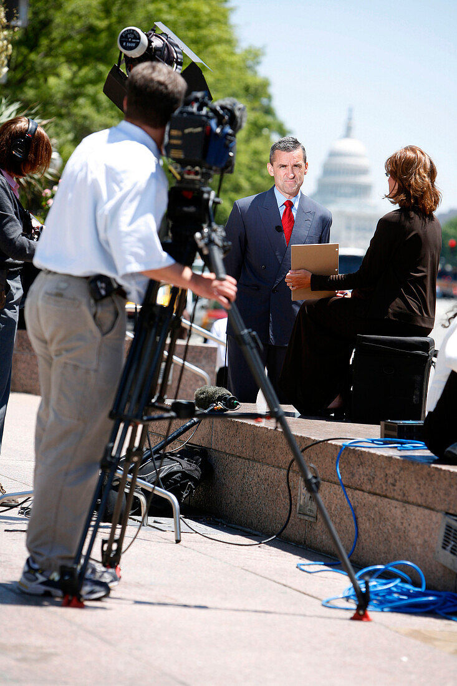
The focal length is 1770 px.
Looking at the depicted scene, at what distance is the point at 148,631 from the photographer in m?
6.29

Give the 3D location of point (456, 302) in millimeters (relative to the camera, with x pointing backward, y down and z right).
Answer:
(-10797, -249, 1390)

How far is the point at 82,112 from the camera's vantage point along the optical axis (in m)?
46.2

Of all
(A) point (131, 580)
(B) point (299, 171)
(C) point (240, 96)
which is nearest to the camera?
(A) point (131, 580)

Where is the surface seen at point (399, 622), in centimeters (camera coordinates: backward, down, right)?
(-725, 114, 70)

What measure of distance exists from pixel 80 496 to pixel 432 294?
16.5 ft

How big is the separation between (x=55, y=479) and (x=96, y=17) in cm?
3711

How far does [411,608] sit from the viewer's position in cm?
770

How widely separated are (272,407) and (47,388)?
0.89 meters

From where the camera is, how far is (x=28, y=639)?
229 inches

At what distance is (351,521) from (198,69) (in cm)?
254

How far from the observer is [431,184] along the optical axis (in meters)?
11.2

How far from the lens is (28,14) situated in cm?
4044

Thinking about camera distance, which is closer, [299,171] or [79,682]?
[79,682]

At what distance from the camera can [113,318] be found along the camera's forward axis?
680 cm

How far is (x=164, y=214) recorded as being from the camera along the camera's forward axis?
281 inches

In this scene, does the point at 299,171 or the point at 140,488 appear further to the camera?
the point at 299,171

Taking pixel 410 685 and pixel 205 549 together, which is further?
pixel 205 549

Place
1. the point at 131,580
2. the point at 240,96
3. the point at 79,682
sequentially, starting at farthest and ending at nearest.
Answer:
the point at 240,96 > the point at 131,580 > the point at 79,682

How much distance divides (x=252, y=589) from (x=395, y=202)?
13.5ft

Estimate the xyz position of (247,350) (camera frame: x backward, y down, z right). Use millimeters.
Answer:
(-6949, 31, 73)

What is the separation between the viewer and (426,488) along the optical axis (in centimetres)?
837

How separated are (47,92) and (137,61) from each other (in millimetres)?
36150
